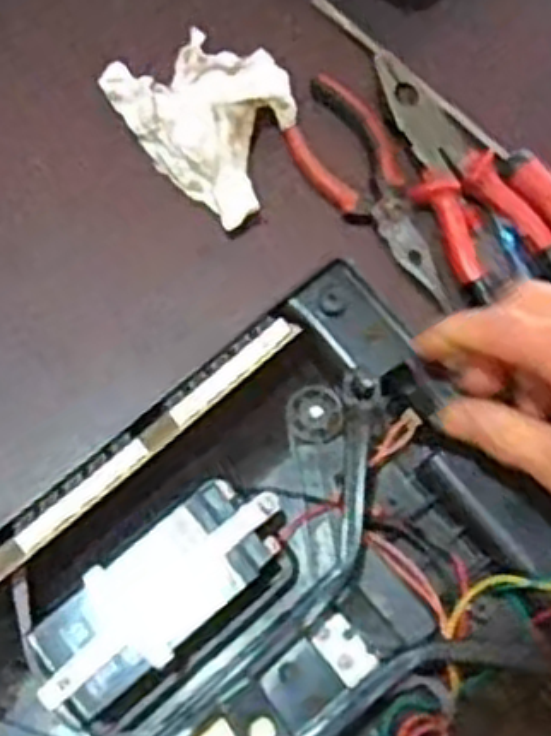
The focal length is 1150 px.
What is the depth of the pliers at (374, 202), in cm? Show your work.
Edge pixels: (282, 130), (454, 303)
Physical size parallel to the image plane ≈ 13.1 cm
Apparent size = √((454 − 282)² + (303 − 130)²) = 244 px
Distance = focal length × physical size / apparent size = 1150 × 13.1 / 244 = 61.7 cm
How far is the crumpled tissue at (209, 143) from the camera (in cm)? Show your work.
Edge pixels: (107, 65), (257, 215)
Physical size parallel to the image plane ≈ 11.5 cm
Apparent size = √((257 − 107)² + (215 − 65)²) = 212 px
Distance = focal length × physical size / apparent size = 1150 × 11.5 / 212 = 62.4 cm
